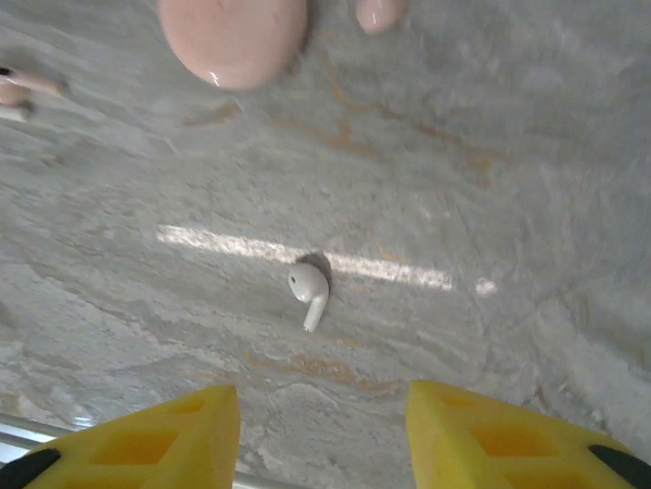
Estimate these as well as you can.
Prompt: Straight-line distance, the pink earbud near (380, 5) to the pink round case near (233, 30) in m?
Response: 0.046

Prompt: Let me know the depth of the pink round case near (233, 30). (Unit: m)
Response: 0.132

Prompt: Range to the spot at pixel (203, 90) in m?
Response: 0.162

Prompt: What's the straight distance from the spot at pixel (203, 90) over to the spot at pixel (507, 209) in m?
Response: 0.124

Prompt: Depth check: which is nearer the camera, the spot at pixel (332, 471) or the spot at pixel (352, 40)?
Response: spot at pixel (352, 40)

